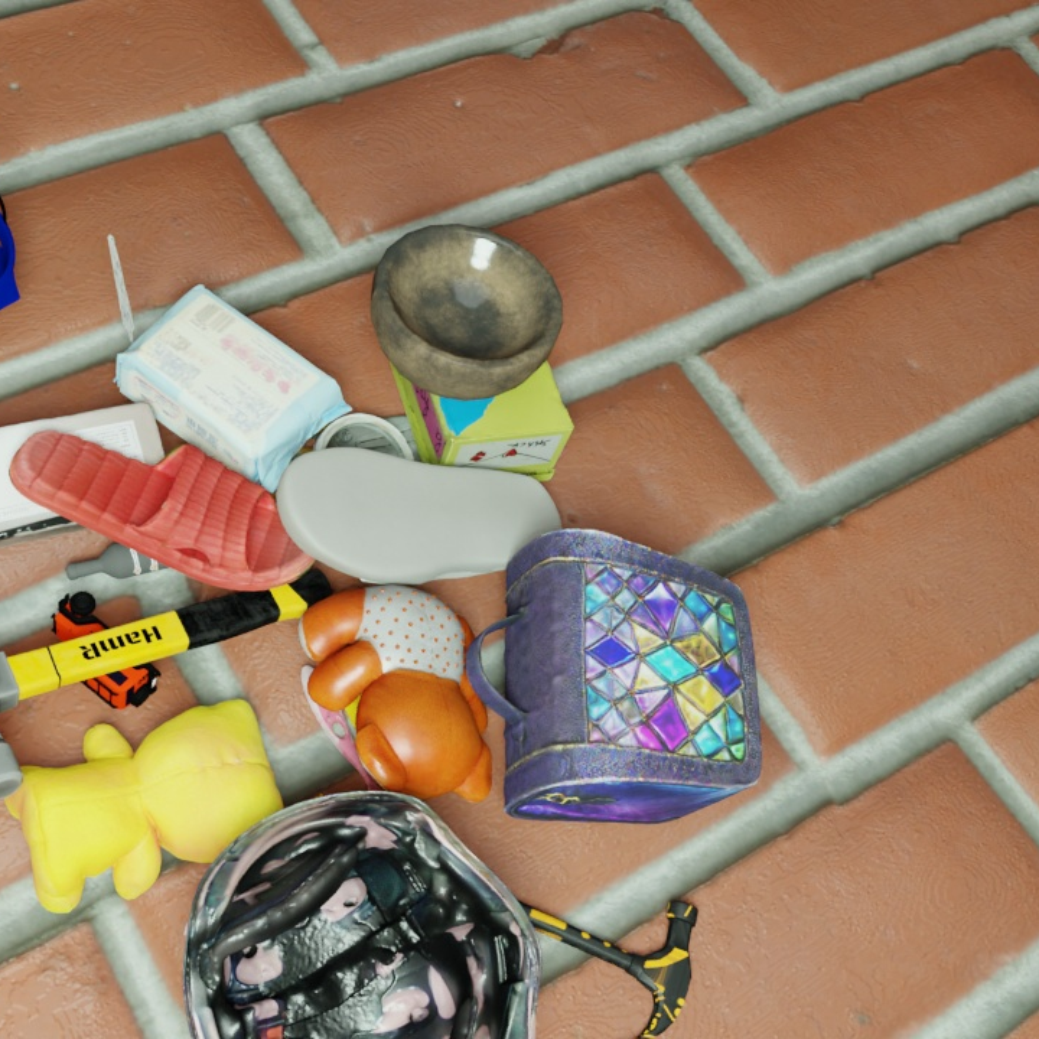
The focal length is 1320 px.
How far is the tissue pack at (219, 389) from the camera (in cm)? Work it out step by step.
Edge pixels: (145, 330), (305, 443)
Real size parallel to the image plane ≈ 16.7 cm
Size in pixels = √((305 − 145)² + (443 − 330)²) = 196 px
Distance from the camera = focal length × real size ÷ size in pixels = 1320 × 16.7 ÷ 196 = 112.5 cm
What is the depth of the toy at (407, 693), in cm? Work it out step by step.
Edge pixels: (395, 585), (395, 792)
Real size parallel to the image plane ≈ 16.0 cm
Size in pixels = 792 − 585 = 207 px
Distance from the camera = focal length × real size ÷ size in pixels = 1320 × 16.0 ÷ 207 = 102.0 cm
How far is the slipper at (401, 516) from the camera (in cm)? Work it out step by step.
Edge pixels: (280, 480), (560, 527)
Real size parallel to the image plane ≈ 23.6 cm
Size in pixels = √((560 − 280)² + (527 − 480)²) = 284 px
Distance from the camera = focal length × real size ÷ size in pixels = 1320 × 23.6 ÷ 284 = 109.7 cm
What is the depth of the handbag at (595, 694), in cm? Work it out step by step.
Edge pixels: (467, 671), (756, 671)
Real size parallel to the image plane ≈ 22.5 cm
Size in pixels = 756 − 467 = 289 px
Distance from the camera = focal length × real size ÷ size in pixels = 1320 × 22.5 ÷ 289 = 102.8 cm
